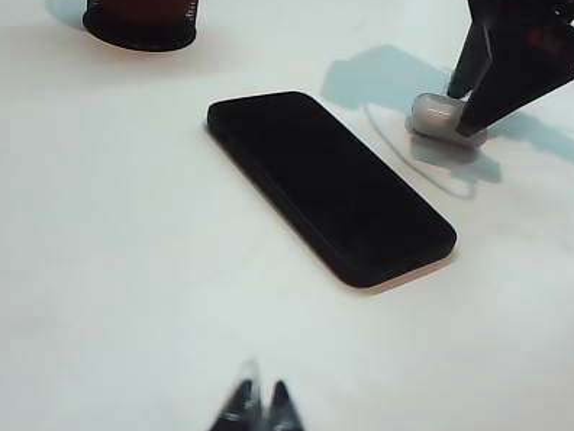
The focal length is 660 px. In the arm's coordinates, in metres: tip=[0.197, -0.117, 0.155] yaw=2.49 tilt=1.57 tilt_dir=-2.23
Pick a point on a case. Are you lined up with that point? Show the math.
Case: at (437, 115)
Going straight down, the gripper lands: below the image
Offset right in the image: about 0.105 m
Offset up in the image: about 0.343 m
Image right, in the arm's axes = (cos(yaw), sin(yaw)) = (cos(2.49), sin(2.49)) = (-0.795, 0.606)
Image up, in the arm's axes = (-sin(yaw), cos(yaw)) = (-0.606, -0.795)
Move = offset right * image right + offset up * image up = 0.105 * (-0.795, 0.606) + 0.343 * (-0.606, -0.795) = (-0.291, -0.209) m
Target = tip + move = (0.197, -0.117) + (-0.291, -0.209) = (-0.094, -0.326) m
Length of the move = sqrt((-0.291)^2 + (-0.209)^2) = 0.358 m
Lined up (within 0.02 m)? 0.358 >= 0.02, so no
